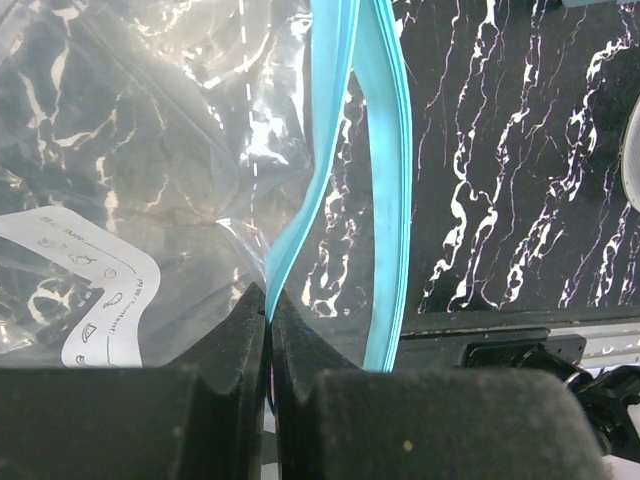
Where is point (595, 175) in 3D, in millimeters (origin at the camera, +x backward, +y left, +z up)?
(-508, -302, 71)

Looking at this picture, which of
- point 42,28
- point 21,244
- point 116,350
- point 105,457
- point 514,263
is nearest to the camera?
point 105,457

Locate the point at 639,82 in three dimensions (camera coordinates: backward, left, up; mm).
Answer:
(-496, -338, 168)

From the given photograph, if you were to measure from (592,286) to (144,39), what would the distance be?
57.0 centimetres

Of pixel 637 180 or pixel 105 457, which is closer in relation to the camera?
pixel 105 457

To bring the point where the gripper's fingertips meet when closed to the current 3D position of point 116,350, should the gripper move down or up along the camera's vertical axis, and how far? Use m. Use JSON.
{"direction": "down", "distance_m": 0.063}

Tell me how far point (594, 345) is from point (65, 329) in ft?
2.079

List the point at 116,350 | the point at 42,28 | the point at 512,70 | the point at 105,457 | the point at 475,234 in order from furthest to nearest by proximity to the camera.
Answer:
1. the point at 475,234
2. the point at 512,70
3. the point at 116,350
4. the point at 42,28
5. the point at 105,457

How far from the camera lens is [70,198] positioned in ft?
0.871

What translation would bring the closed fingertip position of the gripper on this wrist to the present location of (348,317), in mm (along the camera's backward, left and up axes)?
(-254, -43, -52)

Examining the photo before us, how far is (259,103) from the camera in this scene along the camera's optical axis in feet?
1.007

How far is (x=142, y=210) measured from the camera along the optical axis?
0.950 ft

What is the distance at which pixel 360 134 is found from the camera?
0.355 meters

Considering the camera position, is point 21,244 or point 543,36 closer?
point 21,244

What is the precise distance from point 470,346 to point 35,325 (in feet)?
1.387

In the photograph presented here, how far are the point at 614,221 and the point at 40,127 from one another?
60.2 cm

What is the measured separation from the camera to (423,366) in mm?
467

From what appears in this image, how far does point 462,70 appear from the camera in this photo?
0.384 metres

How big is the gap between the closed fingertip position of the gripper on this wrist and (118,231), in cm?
18.5

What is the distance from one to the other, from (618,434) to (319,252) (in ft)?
1.034

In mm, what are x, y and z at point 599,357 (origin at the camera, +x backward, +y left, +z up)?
(-622, -377, -160)

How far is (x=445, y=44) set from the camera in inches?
14.53

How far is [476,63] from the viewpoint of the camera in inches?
15.34

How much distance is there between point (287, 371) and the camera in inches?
3.05

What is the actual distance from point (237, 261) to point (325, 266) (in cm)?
8.2

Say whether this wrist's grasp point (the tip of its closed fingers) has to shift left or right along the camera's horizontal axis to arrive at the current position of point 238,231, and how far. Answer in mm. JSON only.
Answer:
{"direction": "left", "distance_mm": 44}
